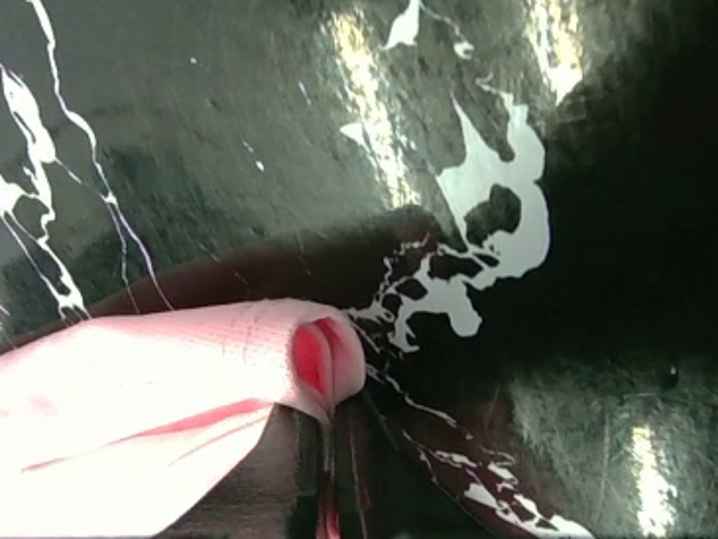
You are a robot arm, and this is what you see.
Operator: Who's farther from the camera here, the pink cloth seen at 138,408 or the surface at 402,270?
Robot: The pink cloth seen at 138,408
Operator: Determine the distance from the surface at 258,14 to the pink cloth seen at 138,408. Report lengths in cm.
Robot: 10.0 centimeters
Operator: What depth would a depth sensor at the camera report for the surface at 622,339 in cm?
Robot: 10.5 centimeters
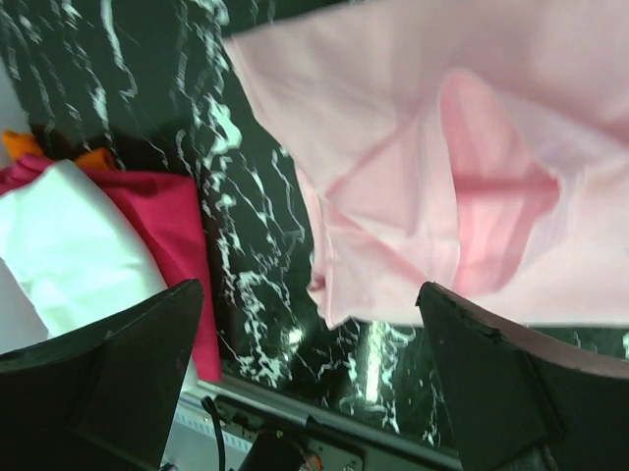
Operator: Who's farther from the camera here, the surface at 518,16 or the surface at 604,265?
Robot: The surface at 604,265
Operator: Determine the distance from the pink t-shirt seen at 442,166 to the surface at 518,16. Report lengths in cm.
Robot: 7.7 centimeters
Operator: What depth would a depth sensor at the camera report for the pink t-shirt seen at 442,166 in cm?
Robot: 19.8 centimeters
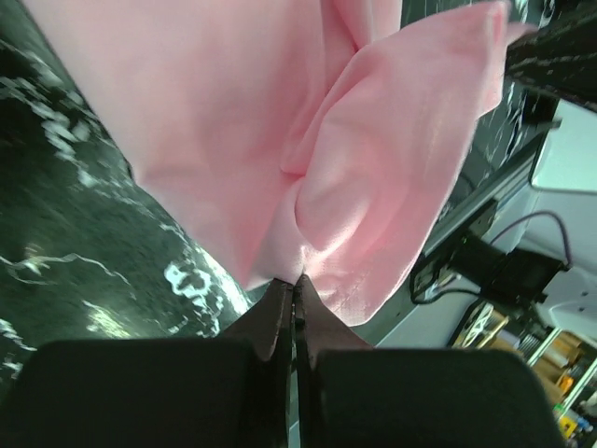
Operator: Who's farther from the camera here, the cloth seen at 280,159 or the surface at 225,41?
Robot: The cloth seen at 280,159
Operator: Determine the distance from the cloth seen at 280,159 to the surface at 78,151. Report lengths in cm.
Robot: 10.8 centimeters
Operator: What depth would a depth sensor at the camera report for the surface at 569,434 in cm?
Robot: 301.8 centimeters
